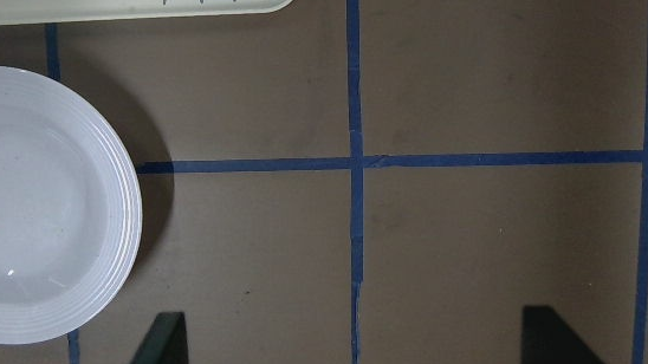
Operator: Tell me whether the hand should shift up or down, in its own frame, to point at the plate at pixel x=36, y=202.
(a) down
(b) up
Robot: a
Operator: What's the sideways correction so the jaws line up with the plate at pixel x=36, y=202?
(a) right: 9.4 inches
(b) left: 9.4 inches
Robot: b
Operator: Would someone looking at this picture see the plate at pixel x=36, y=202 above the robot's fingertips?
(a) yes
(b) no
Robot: a
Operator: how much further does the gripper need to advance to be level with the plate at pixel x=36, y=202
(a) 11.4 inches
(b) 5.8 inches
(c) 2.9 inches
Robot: a
